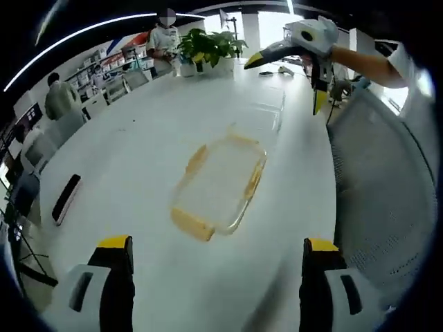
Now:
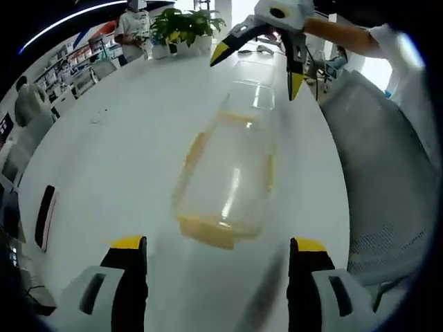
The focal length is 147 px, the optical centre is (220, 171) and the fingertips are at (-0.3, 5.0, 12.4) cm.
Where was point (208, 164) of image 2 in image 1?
[206, 174]
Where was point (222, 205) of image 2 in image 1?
[209, 206]
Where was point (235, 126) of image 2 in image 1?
[235, 145]
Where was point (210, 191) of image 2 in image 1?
[202, 195]
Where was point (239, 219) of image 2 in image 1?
[219, 219]
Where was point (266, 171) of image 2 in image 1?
[252, 183]
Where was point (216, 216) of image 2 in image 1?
[202, 214]
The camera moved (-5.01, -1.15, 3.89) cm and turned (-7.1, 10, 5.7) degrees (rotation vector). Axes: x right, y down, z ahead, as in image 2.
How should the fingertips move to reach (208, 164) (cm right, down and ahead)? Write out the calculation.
In image 1: (206, 174)
Lens distortion: small
Corrected for the turn = (206, 174) rotated by (7.1, -10, -5.7) degrees = (179, 158)
Parallax in x = 179 - 208 = -29 px
Pixels from centre = 179 - 220 = -41 px
Depth = (focal length * move right - pixels from centre * move ahead) / parallax = (147 * (-5.01) - (-41) * 3.89) / (-29) = (-736.47 - (-159.49)) / (-29) = -576.98 / (-29) = 19.9 cm
Right of the camera = (x - centre x) * depth / focal length = (208 - 220) * 19.9 / 147 = -1.6 cm
Down from the camera = (y - centre y) * depth / focal length = (164 - 171) * 19.9 / 147 = -0.9 cm
From the fingertips = (right, down, depth) - fingertips = (-1.6, -0.9, 19.9) - (-0.3, 5.0, 12.4) = (-1.3, -5.9, 7.5) cm
Between the fingers? no
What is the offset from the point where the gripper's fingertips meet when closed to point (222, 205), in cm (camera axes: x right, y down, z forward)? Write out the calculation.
In image 1: (209, 206)
Lens distortion: small
Corrected for the turn = (209, 206) rotated by (7.1, -10, -5.7) degrees = (186, 190)
Parallax in x = 186 - 222 = -36 px
Pixels from centre = 186 - 220 = -34 px
Depth = (focal length * move right - pixels from centre * move ahead) / parallax = (147 * (-5.01) - (-34) * 3.89) / (-36) = (-736.47 - (-132.26)) / (-36) = -604.21 / (-36) = 16.8 cm
Right of the camera = (x - centre x) * depth / focal length = (222 - 220) * 16.8 / 147 = 0.2 cm
Down from the camera = (y - centre y) * depth / focal length = (205 - 171) * 16.8 / 147 = 3.9 cm
From the fingertips = (right, down, depth) - fingertips = (0.2, 3.9, 16.8) - (-0.3, 5.0, 12.4) = (0.5, -1.1, 4.4) cm
Between the fingers? no
